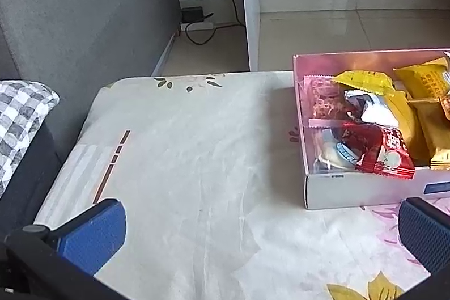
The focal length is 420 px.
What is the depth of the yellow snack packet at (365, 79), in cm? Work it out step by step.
True span ≈ 5.8 cm
Endpoints: (341, 73), (393, 87)
Apparent span = √((393 - 341)² + (87 - 73)²) = 54 px
Distance from the camera = focal length × true span / apparent span = 420 × 5.8 / 54 = 45.1 cm
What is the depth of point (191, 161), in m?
0.433
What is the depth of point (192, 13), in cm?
131.6
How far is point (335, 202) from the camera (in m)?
0.369
